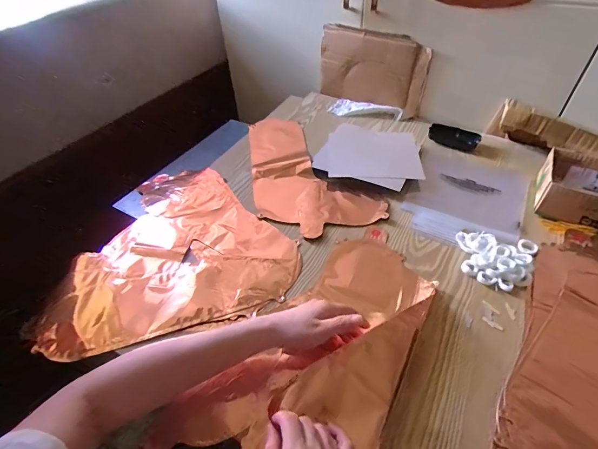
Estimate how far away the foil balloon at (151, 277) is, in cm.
60.9
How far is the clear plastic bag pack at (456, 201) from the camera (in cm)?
64.8
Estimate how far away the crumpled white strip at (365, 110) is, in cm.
86.2
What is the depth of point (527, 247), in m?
0.548
